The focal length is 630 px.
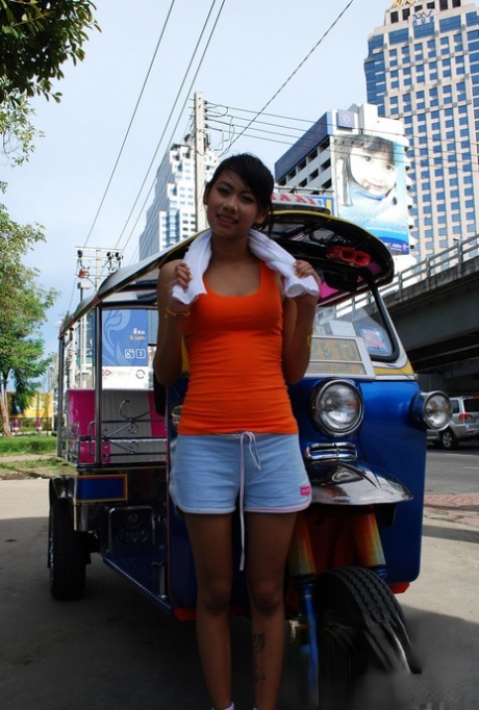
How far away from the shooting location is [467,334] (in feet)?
71.9

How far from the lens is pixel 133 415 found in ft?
16.7

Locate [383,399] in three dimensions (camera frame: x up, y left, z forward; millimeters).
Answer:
(-194, -633, 2762)

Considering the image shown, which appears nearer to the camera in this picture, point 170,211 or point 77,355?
point 77,355

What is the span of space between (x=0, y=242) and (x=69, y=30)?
13.9m

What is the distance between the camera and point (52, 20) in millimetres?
5176

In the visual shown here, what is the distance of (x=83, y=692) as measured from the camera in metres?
2.82

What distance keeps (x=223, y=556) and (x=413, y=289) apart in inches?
858

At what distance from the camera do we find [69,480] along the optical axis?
4.15m

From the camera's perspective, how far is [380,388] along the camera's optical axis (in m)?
2.79

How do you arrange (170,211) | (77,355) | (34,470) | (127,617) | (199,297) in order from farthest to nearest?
(170,211), (34,470), (77,355), (127,617), (199,297)

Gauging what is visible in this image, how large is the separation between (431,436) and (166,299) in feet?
74.0

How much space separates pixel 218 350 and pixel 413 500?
127 cm

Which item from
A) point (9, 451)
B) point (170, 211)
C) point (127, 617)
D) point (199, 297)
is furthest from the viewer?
point (170, 211)

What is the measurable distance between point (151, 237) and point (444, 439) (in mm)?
21028

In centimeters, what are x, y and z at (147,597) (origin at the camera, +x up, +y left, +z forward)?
(-111, 42, 287)

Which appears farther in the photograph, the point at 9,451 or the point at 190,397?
the point at 9,451

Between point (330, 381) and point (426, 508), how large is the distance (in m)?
6.22

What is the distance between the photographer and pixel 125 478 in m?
3.85

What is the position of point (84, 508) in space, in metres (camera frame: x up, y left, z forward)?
(-0.92, 0.93, 3.77)

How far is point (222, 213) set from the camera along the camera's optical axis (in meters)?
2.12

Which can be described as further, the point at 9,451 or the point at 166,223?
the point at 166,223

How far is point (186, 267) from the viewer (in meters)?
1.99
